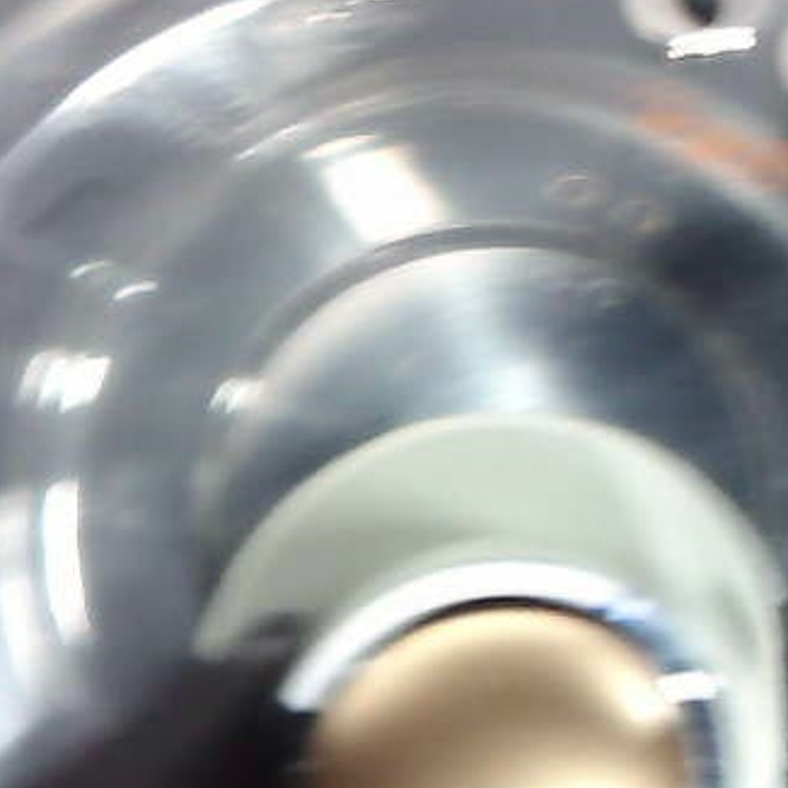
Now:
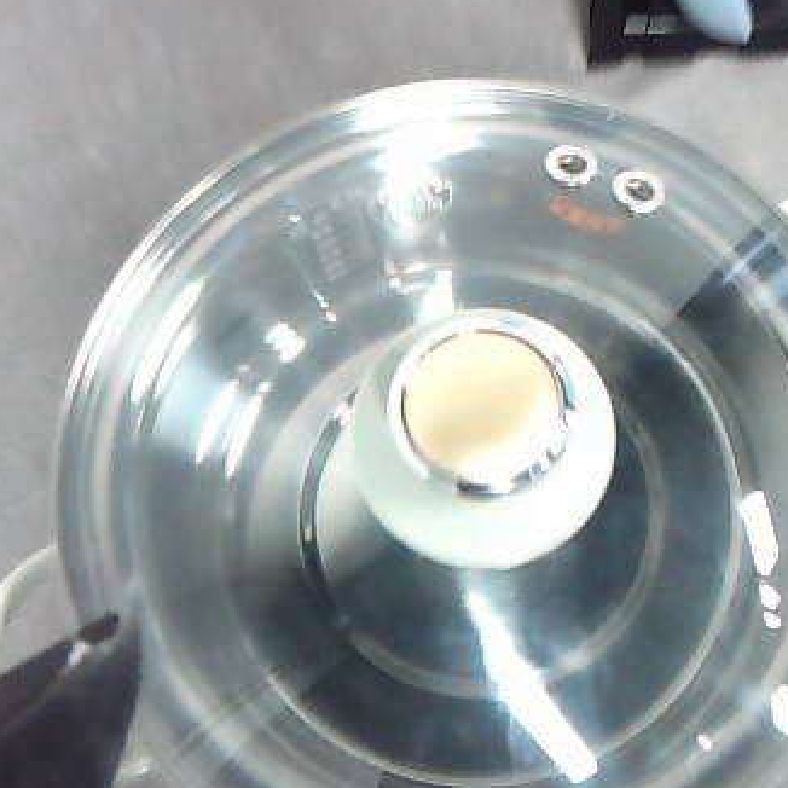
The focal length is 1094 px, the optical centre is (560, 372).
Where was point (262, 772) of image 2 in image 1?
out of view
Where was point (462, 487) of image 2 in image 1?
out of view
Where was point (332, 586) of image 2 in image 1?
hidden
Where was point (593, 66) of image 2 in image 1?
out of view
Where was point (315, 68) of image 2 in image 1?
out of view
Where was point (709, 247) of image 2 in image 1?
out of view
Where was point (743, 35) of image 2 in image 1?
out of view
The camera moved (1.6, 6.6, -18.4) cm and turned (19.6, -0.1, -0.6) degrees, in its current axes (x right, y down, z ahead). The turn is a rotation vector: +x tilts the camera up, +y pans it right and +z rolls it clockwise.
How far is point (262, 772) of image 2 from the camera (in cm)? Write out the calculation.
Same point in image 1: out of view, so can't triangulate
Depth ≈ 29.9 cm
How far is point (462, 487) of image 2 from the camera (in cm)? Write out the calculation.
Same point in image 1: out of view, so can't triangulate
Depth ≈ 26.9 cm
